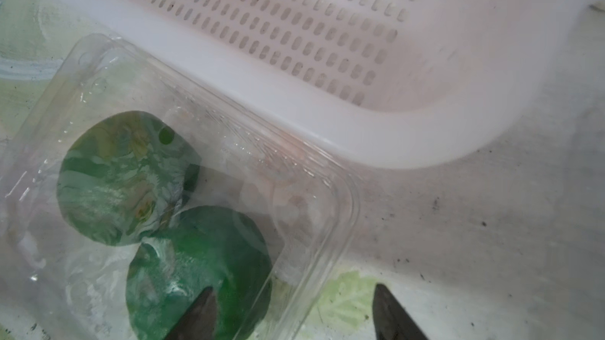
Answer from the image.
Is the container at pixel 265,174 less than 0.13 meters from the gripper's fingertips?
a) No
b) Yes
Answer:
b)
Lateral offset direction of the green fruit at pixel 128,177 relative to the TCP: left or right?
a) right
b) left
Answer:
b)
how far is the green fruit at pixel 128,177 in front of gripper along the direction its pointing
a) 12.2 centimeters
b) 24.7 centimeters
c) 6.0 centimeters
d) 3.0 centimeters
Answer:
c)
